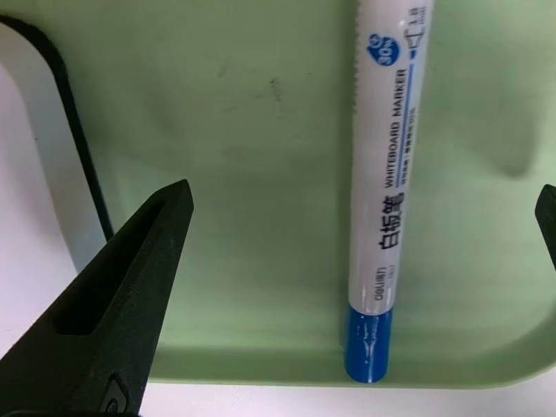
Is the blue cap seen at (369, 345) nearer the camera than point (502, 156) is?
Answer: No
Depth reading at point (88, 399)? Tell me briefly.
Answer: Around 2.7in.
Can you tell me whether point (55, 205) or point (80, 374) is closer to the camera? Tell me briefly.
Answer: The nearer one is point (80, 374).
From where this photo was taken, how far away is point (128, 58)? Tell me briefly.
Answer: It's roughly 4.6in from the lens.
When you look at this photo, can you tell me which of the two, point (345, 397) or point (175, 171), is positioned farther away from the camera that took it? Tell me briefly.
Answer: I think point (345, 397).
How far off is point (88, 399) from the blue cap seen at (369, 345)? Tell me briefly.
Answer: approx 4.1in
